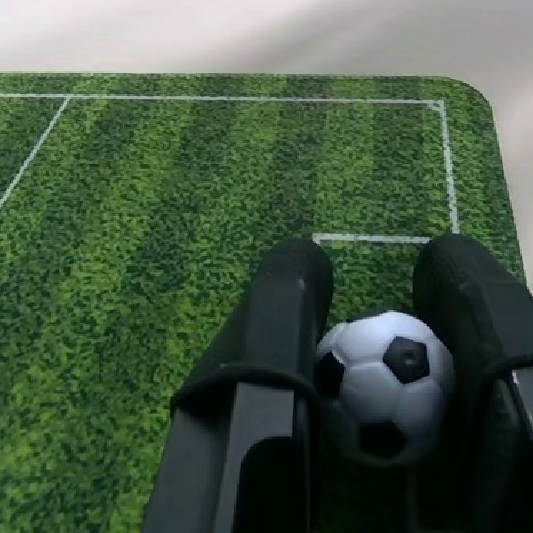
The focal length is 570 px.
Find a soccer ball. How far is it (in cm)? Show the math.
Location: (382, 369)
Edges: (372, 316), (403, 464)
Span in pixels = √((403 - 372)² + (464 - 316)²) = 151 px
Actual span ≈ 2.0 cm
Distance = focal length · actual span / span in pixels = 570 · 2.0 / 151 = 7.5 cm
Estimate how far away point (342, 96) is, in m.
0.159
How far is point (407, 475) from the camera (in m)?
0.083
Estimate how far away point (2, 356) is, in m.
0.101
